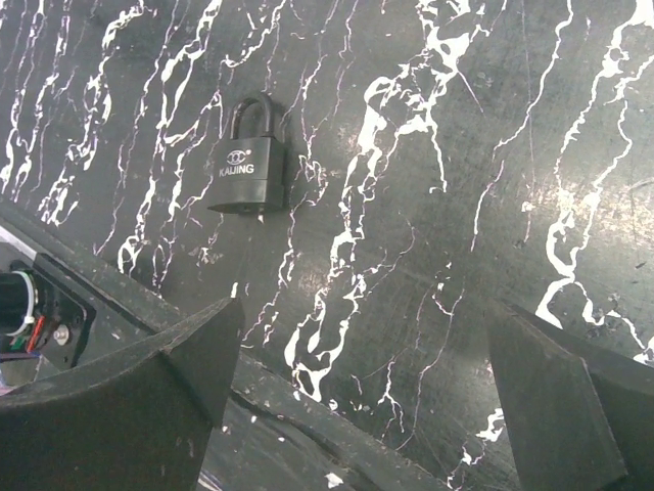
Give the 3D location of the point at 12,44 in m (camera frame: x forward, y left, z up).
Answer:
(0.567, 0.374, 0.240)

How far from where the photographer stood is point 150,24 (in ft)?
1.401

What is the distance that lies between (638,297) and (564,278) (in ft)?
0.113

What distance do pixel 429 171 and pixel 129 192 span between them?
11.34 inches

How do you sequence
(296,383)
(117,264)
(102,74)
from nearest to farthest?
(296,383)
(117,264)
(102,74)

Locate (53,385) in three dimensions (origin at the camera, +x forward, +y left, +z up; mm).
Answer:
(81, 47, -24)

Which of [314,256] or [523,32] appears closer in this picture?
[523,32]

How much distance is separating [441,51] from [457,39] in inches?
0.44

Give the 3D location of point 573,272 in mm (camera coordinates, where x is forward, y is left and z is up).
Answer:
(217, -128, -14)

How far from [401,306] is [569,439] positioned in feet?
0.609

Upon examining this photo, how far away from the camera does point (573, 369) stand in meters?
0.080

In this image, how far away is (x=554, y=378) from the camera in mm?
89

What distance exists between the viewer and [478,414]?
0.237 m

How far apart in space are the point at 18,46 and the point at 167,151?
0.316 m

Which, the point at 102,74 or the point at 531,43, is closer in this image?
the point at 531,43

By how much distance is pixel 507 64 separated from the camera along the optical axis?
245 mm

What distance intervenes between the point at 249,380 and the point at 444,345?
152 mm

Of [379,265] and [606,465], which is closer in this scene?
[606,465]

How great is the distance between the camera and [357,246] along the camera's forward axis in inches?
11.33

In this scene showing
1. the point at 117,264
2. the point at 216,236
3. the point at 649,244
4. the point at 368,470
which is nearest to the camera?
the point at 649,244

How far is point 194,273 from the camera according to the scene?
36.8 cm

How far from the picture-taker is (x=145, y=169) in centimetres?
41.2

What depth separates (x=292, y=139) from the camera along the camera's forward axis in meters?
0.325
